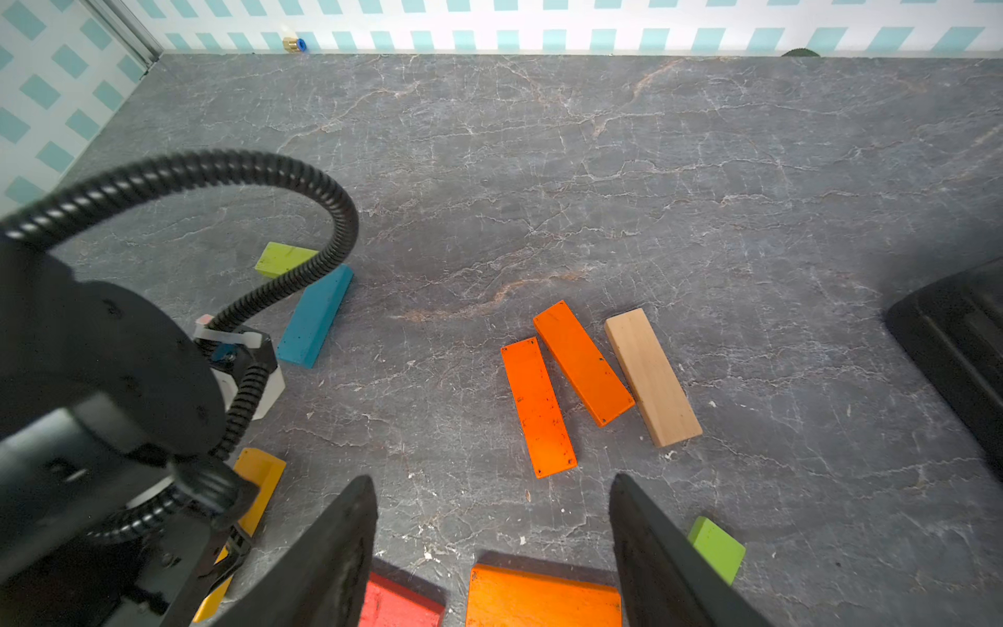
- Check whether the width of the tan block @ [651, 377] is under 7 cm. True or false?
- true
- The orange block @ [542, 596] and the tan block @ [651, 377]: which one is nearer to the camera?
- That would be the orange block.
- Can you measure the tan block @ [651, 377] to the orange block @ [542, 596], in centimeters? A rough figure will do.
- 15 cm
